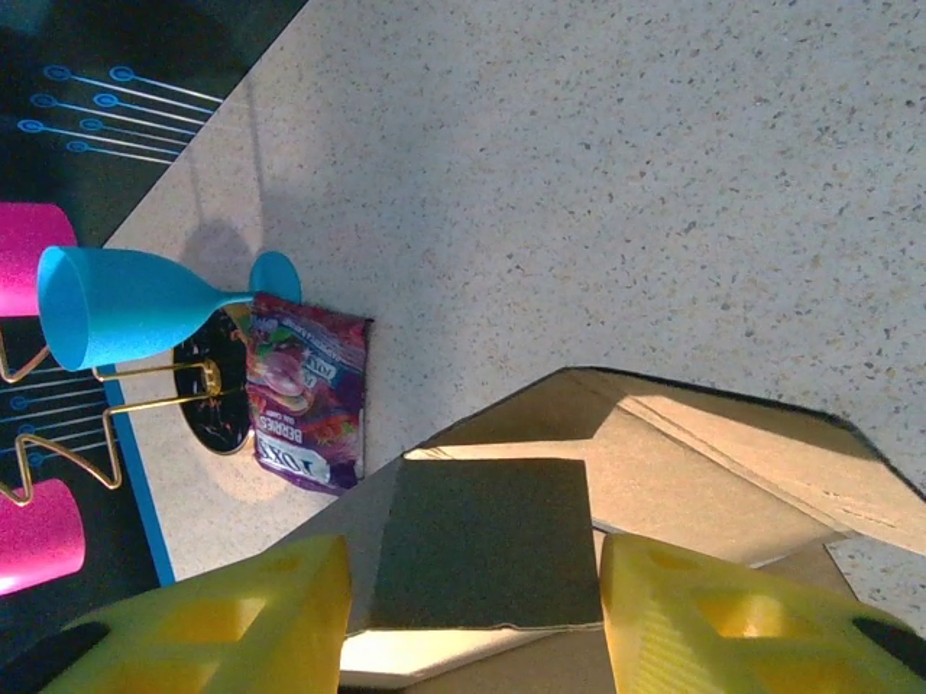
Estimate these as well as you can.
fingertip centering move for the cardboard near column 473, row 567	right 0 mm / down 4 mm
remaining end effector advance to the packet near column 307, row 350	319 mm
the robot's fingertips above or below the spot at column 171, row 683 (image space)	above
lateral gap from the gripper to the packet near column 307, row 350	left 123 mm
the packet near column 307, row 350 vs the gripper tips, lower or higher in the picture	higher
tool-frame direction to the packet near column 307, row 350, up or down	down
